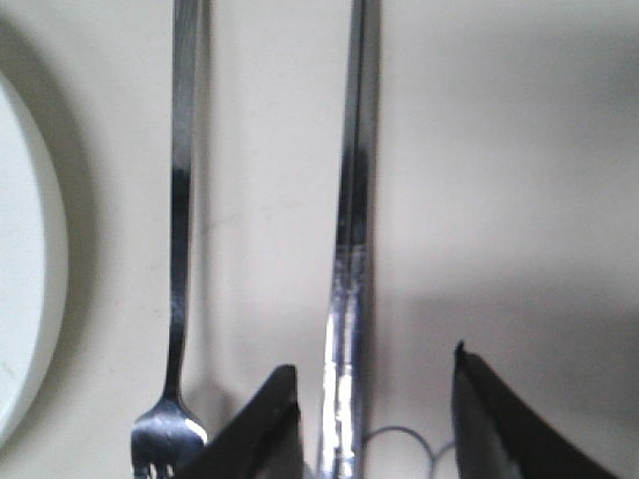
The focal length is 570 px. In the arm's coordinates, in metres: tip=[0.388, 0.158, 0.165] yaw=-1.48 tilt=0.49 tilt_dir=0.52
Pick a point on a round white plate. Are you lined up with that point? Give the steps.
Round white plate: at (21, 262)
Where the gripper would land: (415, 371)
Error right in the image ≈ -0.124 m
Error up in the image ≈ 0.035 m
Image right, in the arm's axes = (cos(yaw), sin(yaw)) = (cos(-1.48), sin(-1.48)) = (0.091, -0.996)
Image up, in the arm's axes = (-sin(yaw), cos(yaw)) = (0.996, 0.091)
Move = error right * image right + error up * image up = -0.124 * (0.091, -0.996) + 0.035 * (0.996, 0.091) = (0.024, 0.127) m
Target = tip + move = (0.388, 0.158) + (0.024, 0.127) = (0.412, 0.285) m
Length of the move = sqrt(0.024^2 + 0.127^2) = 0.129 m
Lined up (within 0.02 m)? 0.129 >= 0.02, so no
